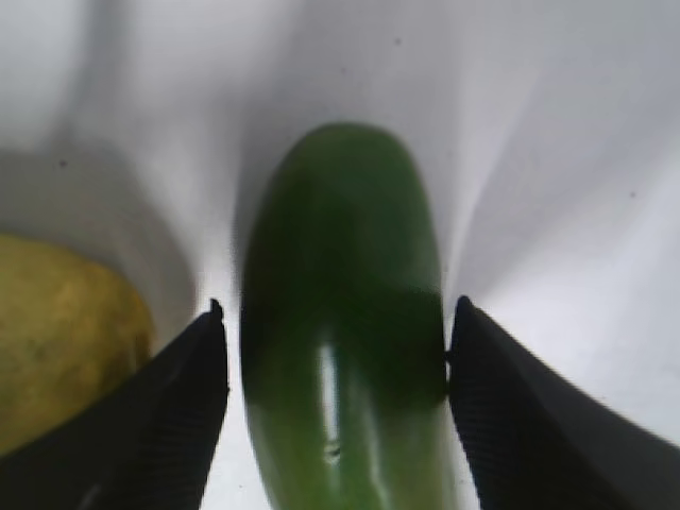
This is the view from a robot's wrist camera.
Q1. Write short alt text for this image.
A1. A gripper's dark fingers on either side of a long green object, with a yellow one nearby.

Q2. What's the distance from my viewpoint to the point at (x=604, y=153)?
A2. Somewhere near 11.8 centimeters.

Q3. Please compute the straight-line distance between the cucumber at (x=341, y=265) and the point at (x=124, y=404).
A3. Straight line: 4.7 centimeters.

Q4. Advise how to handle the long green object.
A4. Grip gently across its narrow sides.

Q5. Which of these two is further from the camera: the point at (x=398, y=491), the point at (x=124, y=404)?
A5. The point at (x=398, y=491) sits farther back.

Q6. More than 7 centimeters between the camera and the cucumber at (x=341, y=265)? Yes or no?
A6. Yes

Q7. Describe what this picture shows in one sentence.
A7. A smooth, dark green, elongated object like a cucumber sits between two black gripper fingers on a whitish surface, with part of a rounded yellow object at the left edge.

